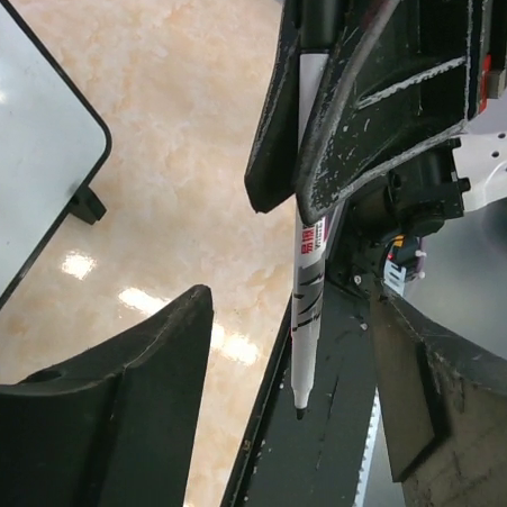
Aligning the TCP with the whiteboard at (x=11, y=141) requires a shift to the left.
Measured left/right from the fingertips, the marker at (x=320, y=12) sits 0.009 m to the right.
The estimated depth of the marker at (x=320, y=12) from the camera is 0.129 m.
The approach depth from the fingertips to the whiteboard at (x=11, y=141) is about 0.158 m.
